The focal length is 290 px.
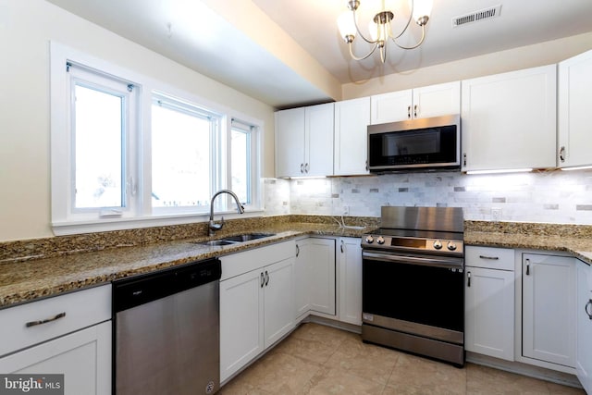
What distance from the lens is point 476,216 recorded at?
102 inches

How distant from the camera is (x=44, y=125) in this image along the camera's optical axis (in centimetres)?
149

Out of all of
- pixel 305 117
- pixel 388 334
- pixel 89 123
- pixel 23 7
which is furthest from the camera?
pixel 305 117

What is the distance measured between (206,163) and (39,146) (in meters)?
1.21

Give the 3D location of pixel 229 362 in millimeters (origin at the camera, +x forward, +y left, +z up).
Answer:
(1785, 411, -1023)

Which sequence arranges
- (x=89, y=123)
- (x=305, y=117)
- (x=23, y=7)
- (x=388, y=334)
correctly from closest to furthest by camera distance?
(x=23, y=7)
(x=89, y=123)
(x=388, y=334)
(x=305, y=117)

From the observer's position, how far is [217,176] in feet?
8.62

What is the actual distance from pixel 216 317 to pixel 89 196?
1063 millimetres

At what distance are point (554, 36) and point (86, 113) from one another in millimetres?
3463

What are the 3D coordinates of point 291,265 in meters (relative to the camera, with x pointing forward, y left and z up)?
(2.45, 0.04, -0.58)

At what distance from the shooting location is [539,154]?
7.07 ft

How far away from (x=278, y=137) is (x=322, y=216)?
103 centimetres

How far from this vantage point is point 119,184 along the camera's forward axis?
6.22 feet

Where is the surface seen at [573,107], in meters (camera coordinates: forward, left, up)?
(2.00, -1.94, 0.62)

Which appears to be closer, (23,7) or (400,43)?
(23,7)

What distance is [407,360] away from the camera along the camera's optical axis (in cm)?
215

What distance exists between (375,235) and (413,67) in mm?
1732

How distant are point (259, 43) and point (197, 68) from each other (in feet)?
2.08

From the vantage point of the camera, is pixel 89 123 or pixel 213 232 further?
pixel 213 232

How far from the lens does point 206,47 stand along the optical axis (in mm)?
1927

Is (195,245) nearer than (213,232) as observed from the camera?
Yes

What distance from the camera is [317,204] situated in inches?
133

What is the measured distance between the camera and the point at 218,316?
1701mm
